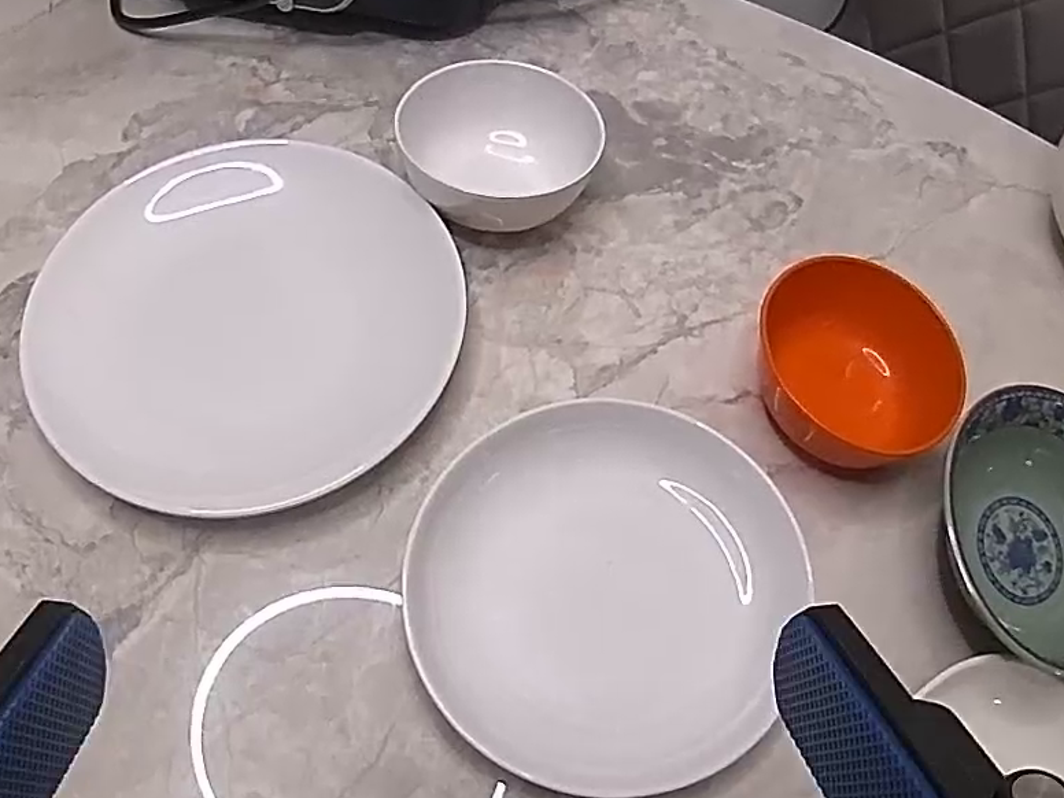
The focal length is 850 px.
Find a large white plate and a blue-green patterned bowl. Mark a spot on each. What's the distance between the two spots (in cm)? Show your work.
Large white plate: at (246, 322), depth: about 41.9 cm
Blue-green patterned bowl: at (1053, 521), depth: about 35.3 cm
Gap across the image: about 43.1 cm
Depth gap = 41.9 - 35.3 = 6.6 cm
Distance = sqrt(gap across the image^2 + depth gap^2) = sqrt(43.1^2 + 6.6^2) = 43.6 cm
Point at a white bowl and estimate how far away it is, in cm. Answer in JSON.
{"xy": [498, 143], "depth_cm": 46.3}
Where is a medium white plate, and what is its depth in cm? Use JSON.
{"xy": [603, 571], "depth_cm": 35.6}
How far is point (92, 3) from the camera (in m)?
0.580
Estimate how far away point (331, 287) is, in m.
0.431
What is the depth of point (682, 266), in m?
0.445
